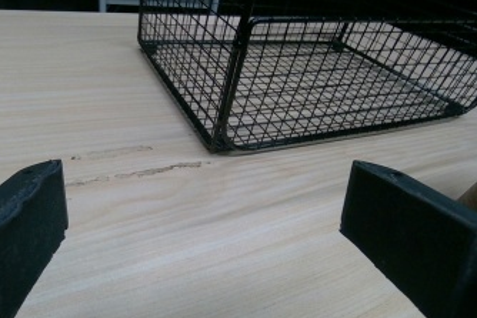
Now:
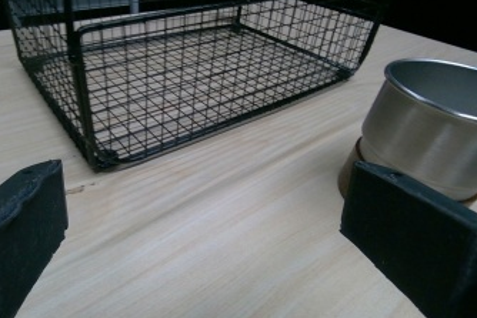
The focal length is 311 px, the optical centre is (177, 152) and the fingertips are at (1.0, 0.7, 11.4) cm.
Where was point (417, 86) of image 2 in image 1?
out of view
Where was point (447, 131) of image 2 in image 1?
out of view
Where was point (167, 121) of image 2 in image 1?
[277, 121]
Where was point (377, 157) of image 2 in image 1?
out of view
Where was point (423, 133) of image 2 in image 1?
out of view
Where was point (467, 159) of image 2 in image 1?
out of view
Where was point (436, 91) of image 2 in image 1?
out of view
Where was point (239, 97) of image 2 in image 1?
[345, 112]
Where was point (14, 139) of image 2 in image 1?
[136, 109]
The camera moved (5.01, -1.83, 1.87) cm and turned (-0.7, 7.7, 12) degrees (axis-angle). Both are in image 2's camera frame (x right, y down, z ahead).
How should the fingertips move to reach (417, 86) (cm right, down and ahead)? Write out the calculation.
Same point in image 1: out of view, so can't triangulate
Depth ~ 19.8 cm
Right of the camera ~ 15.5 cm
Down from the camera ~ -4.3 cm
Offset = (right, down, depth) - fingertips = (15.5, -4.3, 19.8) - (1.0, 0.7, 11.4) = (14.5, -5.0, 8.4) cm
Between the fingers? no
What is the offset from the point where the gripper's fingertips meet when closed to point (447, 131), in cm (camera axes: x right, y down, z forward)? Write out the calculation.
Same point in image 1: out of view, so can't triangulate
Depth ~ 14.3 cm
Right of the camera ~ 12.6 cm
Down from the camera ~ -1.0 cm
Offset = (right, down, depth) - fingertips = (12.6, -1.0, 14.3) - (1.0, 0.7, 11.4) = (11.6, -1.7, 2.9) cm
Between the fingers? no
